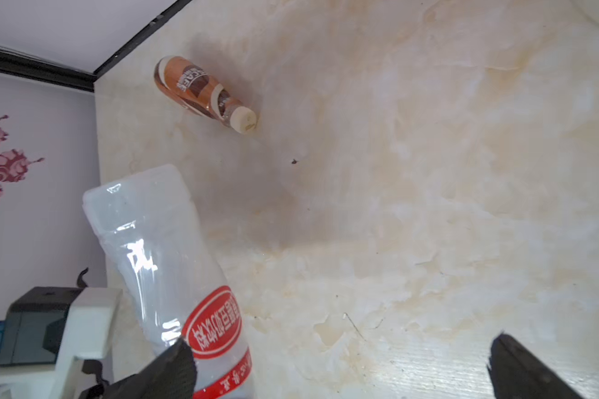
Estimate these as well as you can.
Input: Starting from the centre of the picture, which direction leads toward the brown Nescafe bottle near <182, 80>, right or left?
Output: Left.
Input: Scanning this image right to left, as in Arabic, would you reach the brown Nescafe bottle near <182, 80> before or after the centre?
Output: After.
